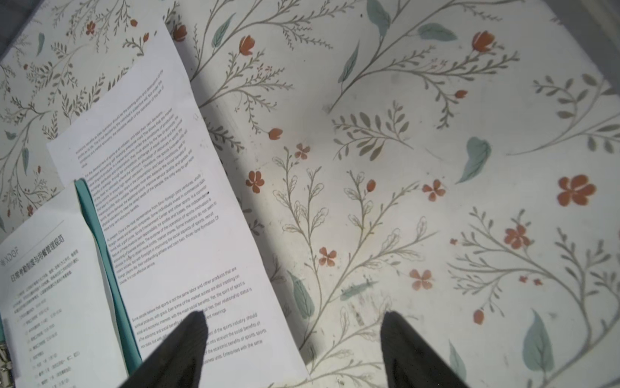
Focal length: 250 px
(1) depth of the spot at 274,136
Options: 311 mm | 195 mm
Solution: 195 mm
(2) Tell me: the spot at 28,194 or the spot at 486,376, which is nearer the camera?
Options: the spot at 28,194 | the spot at 486,376
Solution: the spot at 486,376
(3) Along the optical axis, what's the offset from the spot at 358,347 to the spot at 96,50?
Options: 66 mm | 30 mm
Solution: 66 mm
(4) Estimate depth: the spot at 169,153.
Options: 71 mm | 126 mm | 404 mm | 226 mm
Solution: 226 mm
